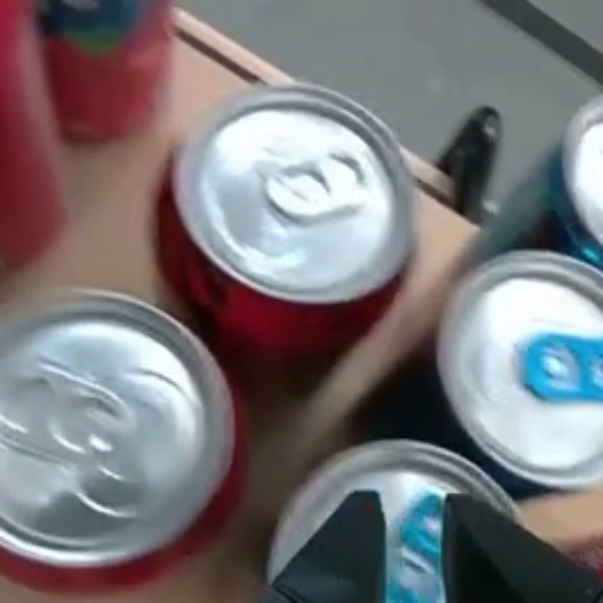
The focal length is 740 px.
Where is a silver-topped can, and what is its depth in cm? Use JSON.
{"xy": [81, 414], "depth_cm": 14.1}
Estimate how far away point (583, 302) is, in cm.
16.2
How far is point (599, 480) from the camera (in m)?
0.153
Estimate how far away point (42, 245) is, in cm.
26.1
